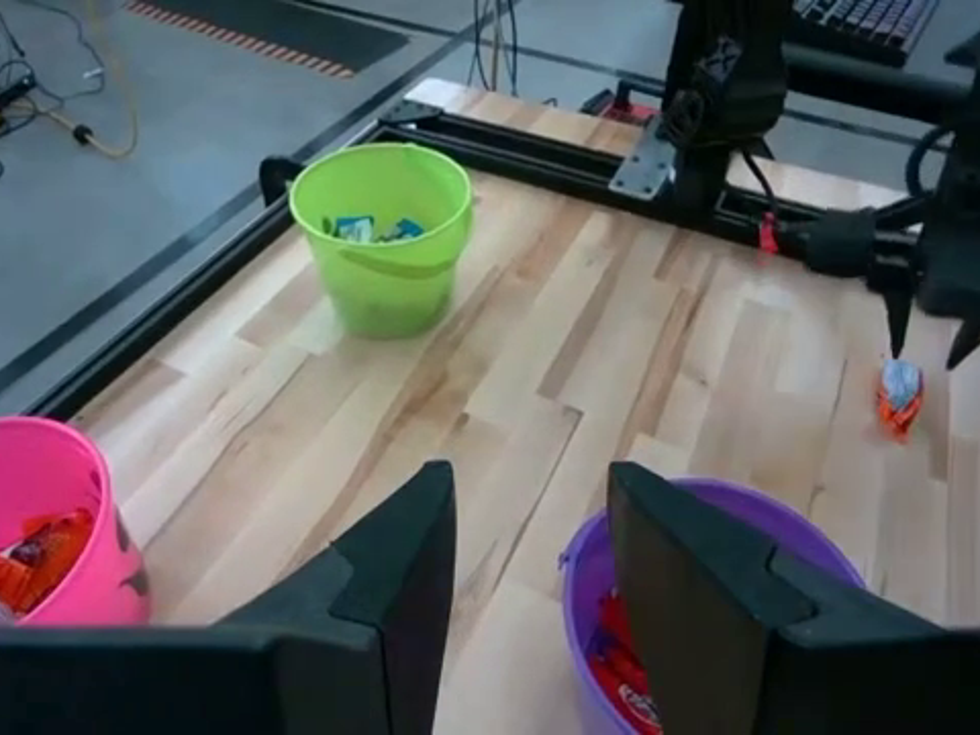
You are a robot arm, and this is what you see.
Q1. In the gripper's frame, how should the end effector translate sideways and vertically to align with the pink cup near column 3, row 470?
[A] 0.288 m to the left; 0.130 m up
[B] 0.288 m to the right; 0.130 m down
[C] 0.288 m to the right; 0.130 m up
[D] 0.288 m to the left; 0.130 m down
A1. [D]

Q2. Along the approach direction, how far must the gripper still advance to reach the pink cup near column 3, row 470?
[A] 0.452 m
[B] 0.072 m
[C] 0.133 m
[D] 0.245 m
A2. [D]

